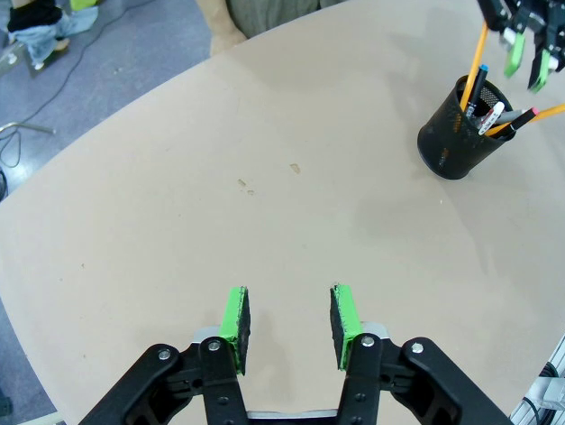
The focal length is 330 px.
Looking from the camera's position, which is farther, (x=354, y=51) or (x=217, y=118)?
(x=354, y=51)

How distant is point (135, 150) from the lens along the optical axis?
1.119 ft

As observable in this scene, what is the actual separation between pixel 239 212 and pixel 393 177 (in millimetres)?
174

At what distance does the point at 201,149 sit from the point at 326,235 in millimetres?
163

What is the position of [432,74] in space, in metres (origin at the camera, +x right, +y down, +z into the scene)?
(0.216, -0.198, 0.405)

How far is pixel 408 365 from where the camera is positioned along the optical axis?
91mm

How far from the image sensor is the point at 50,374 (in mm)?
259

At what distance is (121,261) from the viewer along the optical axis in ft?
0.997

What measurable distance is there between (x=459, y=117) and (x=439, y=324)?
21.3 cm

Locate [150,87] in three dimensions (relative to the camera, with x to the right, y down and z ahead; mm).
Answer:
(-649, -613, 1435)

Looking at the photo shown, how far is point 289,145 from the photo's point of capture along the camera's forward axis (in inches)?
13.93

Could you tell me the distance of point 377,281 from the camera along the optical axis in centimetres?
31.5

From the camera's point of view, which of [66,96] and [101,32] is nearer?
[66,96]

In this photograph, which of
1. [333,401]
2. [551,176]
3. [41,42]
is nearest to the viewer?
[333,401]

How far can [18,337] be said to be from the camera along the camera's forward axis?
266mm

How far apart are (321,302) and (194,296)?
12.3 centimetres

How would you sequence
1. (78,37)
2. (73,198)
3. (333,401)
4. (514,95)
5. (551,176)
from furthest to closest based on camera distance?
1. (78,37)
2. (514,95)
3. (551,176)
4. (73,198)
5. (333,401)

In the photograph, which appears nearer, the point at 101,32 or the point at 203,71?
the point at 203,71

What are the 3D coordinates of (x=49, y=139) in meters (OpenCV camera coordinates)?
(-1.184, -0.376, 1.330)

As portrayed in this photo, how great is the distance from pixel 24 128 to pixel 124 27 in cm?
82.9

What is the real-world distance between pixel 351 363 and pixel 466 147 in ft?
0.951

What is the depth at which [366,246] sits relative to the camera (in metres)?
0.326

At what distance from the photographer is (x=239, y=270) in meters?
0.311
